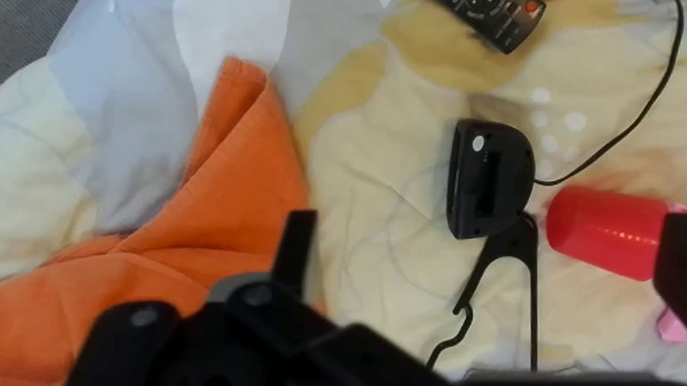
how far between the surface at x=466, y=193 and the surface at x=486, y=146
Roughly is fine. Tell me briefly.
Somewhere around 43 mm.
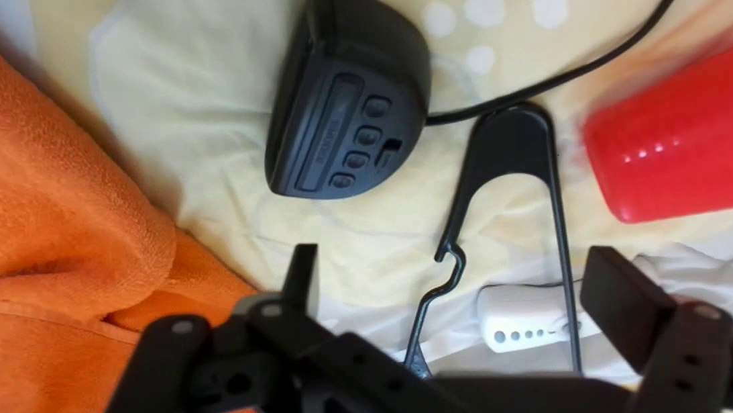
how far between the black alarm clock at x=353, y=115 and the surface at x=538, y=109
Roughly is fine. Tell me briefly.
Somewhere around 100 mm.
